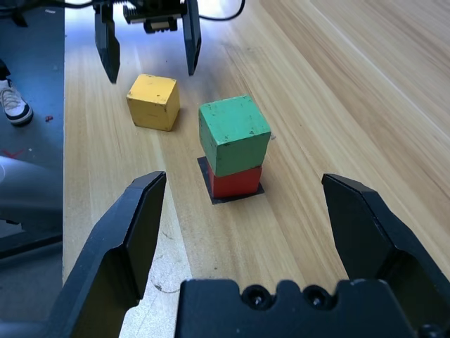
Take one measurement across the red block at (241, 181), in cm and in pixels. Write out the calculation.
Physical size ≈ 4.2 cm
Endpoints: (210, 180), (259, 183)
Apparent size = √((259 − 210)² + (183 − 180)²) = 49 px
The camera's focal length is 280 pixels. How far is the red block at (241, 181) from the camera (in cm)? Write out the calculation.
Distance from the camera = focal length × physical size / apparent size = 280 × 4.2 / 49 = 24.0 cm
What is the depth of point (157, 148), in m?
0.269
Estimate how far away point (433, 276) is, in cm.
7.1
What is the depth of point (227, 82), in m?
0.335
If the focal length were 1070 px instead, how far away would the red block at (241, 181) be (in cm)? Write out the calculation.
Distance from the camera = focal length × physical size / apparent size = 1070 × 4.2 / 49 = 91.7 cm
